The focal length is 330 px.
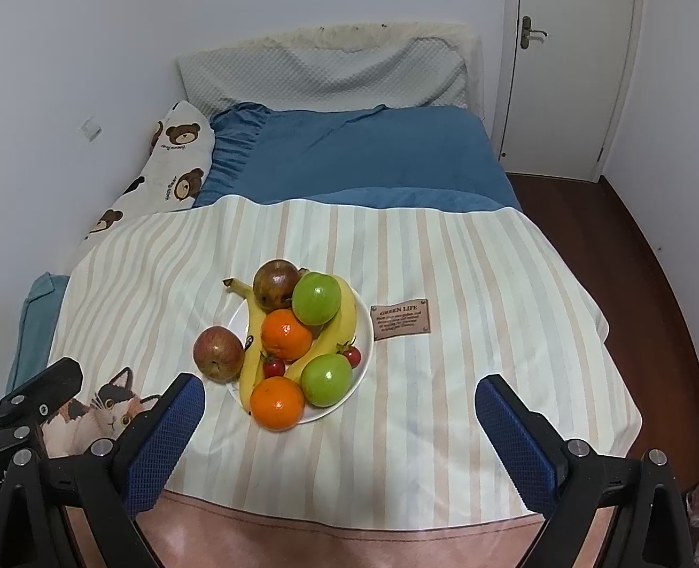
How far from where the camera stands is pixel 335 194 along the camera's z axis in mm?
546

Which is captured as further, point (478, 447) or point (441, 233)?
point (441, 233)

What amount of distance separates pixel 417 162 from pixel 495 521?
3.620 feet

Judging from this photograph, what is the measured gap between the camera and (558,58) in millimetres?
1162

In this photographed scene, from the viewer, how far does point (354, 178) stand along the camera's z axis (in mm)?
1084

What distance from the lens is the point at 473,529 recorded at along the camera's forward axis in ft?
0.795

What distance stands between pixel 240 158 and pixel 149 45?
785 mm

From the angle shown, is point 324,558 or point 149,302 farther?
point 149,302

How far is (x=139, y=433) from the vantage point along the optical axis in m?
0.070

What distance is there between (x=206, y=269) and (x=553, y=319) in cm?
48.2

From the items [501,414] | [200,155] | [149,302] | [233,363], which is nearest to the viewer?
[501,414]

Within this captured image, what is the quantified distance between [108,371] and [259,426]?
23.7 centimetres

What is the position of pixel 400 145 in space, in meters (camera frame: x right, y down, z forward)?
(0.200, -0.533, 1.187)

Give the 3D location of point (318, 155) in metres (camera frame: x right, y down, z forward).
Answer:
(-0.117, -0.493, 1.194)

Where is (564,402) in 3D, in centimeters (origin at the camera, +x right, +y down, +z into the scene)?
(23.2, 12.8, 28.4)

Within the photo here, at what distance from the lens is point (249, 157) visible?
122.7 cm

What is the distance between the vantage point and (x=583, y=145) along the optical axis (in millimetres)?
1545

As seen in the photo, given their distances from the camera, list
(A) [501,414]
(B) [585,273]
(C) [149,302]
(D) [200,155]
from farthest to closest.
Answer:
(B) [585,273], (D) [200,155], (C) [149,302], (A) [501,414]

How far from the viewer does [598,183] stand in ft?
5.658

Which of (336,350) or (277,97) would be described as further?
(277,97)

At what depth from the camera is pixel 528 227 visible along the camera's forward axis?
0.457m

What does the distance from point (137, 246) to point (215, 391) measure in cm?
30.3

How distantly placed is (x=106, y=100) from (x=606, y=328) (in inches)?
63.40
